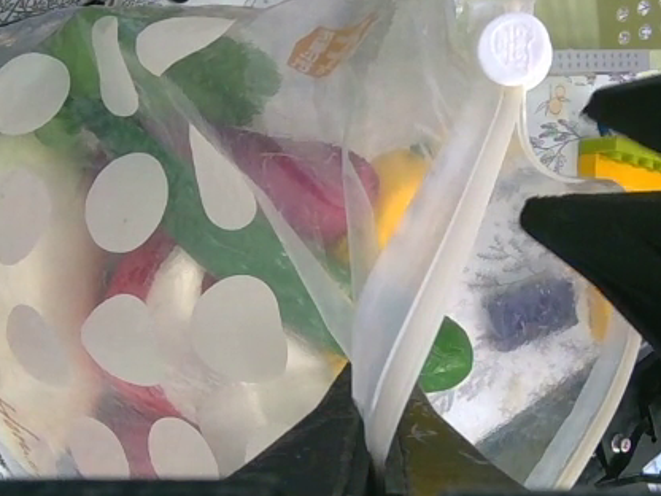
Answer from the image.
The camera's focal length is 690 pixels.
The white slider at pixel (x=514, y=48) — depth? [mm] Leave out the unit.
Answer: 137
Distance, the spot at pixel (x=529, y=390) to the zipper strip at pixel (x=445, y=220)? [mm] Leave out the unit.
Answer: 350
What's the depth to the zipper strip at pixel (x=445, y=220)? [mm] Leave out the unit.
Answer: 121
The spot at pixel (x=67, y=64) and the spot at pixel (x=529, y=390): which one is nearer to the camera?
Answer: spot at pixel (x=67, y=64)
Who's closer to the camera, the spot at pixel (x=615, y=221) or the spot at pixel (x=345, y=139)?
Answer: spot at pixel (x=345, y=139)
